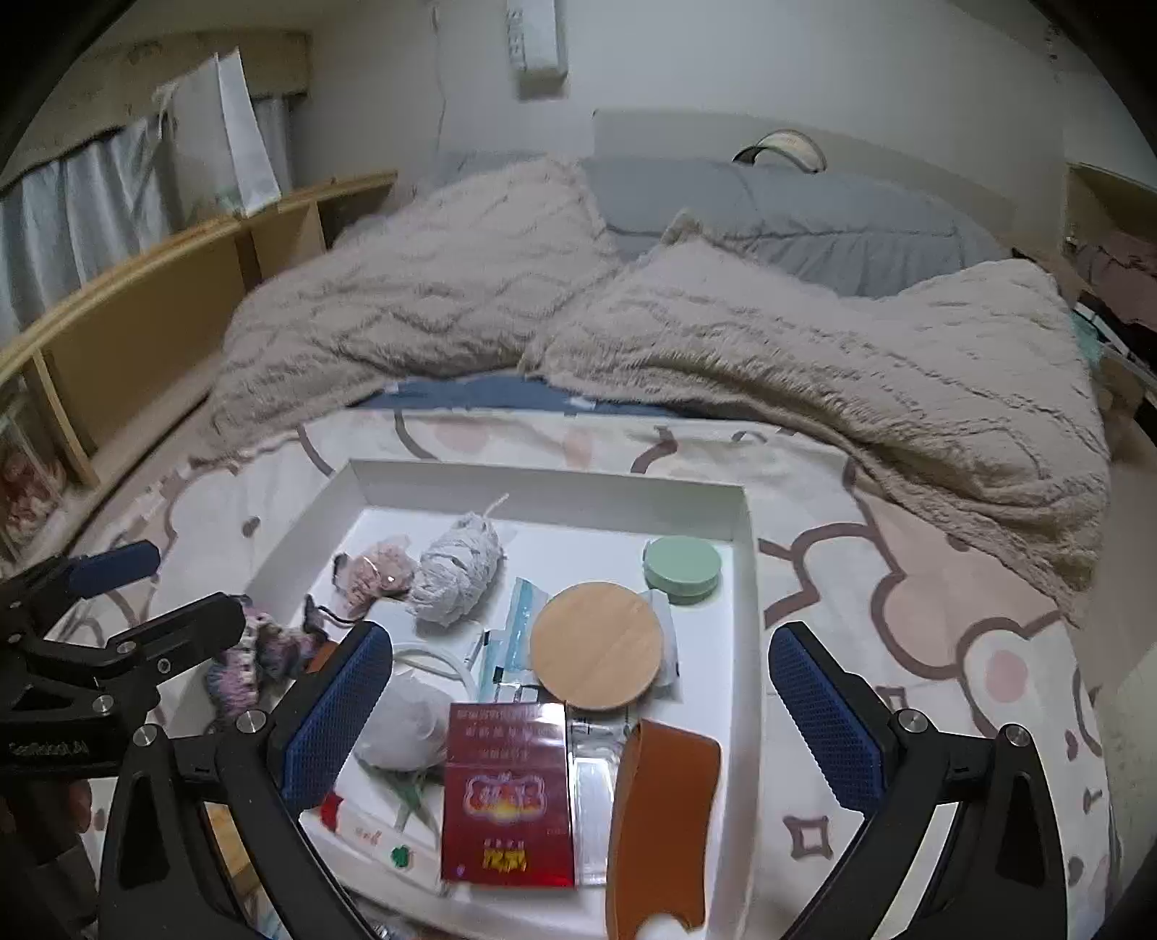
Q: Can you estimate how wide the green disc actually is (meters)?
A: About 0.050m.
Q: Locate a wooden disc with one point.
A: (597, 651)
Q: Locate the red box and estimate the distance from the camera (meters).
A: (507, 789), 0.157m
